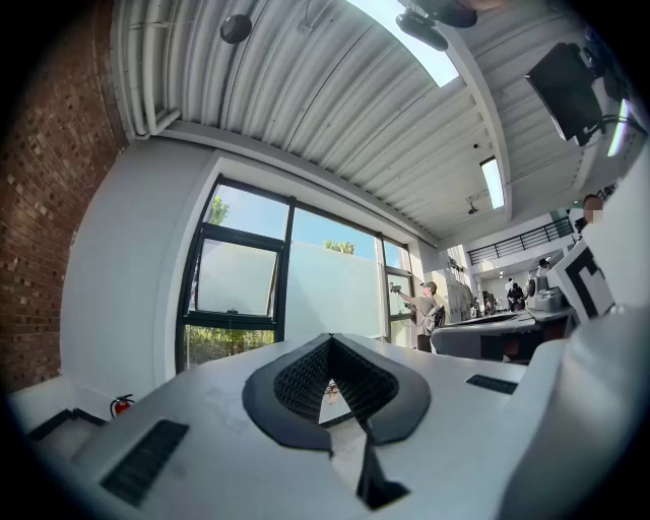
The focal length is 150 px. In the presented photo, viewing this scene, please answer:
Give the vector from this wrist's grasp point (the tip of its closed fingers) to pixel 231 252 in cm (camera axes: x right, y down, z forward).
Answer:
(-105.5, -12.2, 140.2)

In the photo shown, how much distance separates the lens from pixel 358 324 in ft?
6.707

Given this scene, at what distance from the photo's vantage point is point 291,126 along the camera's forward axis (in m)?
1.295

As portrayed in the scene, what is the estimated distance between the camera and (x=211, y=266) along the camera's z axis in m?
1.420

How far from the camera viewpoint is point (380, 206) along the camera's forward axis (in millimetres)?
2299

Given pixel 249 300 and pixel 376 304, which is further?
pixel 376 304

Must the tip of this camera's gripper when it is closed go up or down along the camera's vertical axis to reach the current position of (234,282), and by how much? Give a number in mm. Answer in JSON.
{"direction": "down", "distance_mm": 217}

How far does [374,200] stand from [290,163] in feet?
4.392

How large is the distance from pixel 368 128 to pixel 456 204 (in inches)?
84.36

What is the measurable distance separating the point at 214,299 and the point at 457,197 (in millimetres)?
3788

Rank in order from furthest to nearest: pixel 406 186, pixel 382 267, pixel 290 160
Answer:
pixel 382 267, pixel 406 186, pixel 290 160

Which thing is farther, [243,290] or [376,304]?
[376,304]

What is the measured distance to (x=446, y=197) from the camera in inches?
82.51

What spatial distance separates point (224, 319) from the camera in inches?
47.39

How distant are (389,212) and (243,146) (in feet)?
7.403

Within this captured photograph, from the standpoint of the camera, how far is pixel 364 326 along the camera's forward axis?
209.0 centimetres

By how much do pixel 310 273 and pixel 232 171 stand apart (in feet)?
5.041

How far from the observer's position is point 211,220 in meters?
1.406

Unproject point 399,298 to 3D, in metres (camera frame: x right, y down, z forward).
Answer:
(1.296, 0.711, 2.576)

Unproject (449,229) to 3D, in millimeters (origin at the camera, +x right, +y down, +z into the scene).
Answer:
(2777, -677, 2943)

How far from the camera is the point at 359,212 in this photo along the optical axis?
2.229 metres

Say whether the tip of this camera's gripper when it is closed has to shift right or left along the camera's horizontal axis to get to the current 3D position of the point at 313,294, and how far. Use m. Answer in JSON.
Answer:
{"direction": "left", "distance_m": 0.178}

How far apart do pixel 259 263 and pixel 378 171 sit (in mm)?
1896

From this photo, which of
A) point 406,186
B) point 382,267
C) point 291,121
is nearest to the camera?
point 291,121

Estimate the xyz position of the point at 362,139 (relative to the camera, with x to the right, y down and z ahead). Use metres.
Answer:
(0.377, -1.302, 1.414)

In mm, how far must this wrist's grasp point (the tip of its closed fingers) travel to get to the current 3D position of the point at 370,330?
2353

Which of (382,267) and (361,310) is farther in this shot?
(382,267)
